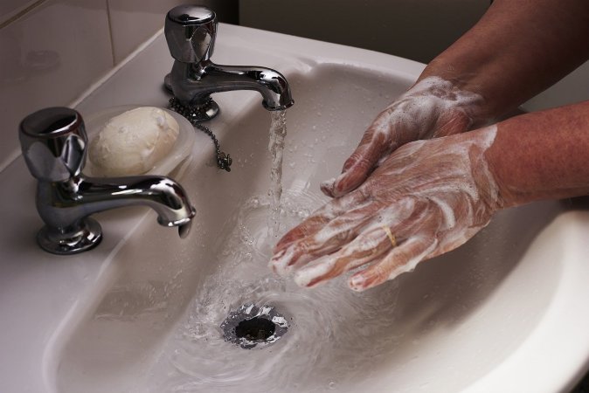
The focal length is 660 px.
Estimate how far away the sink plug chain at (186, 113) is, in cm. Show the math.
Endpoints: (170, 98), (230, 169)
Physical size ≈ 10.6 cm
Size in the image = √((230 − 170)² + (169 − 98)²) = 93 px
Depth = focal length × physical size ÷ size in the image = 660 × 10.6 ÷ 93 = 75.2 cm
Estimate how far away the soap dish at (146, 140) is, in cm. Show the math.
Endpoints: (88, 140), (194, 142)
Physical size ≈ 10.8 cm
Size in the image = √((194 − 88)² + (142 − 140)²) = 106 px
Depth = focal length × physical size ÷ size in the image = 660 × 10.8 ÷ 106 = 67.2 cm
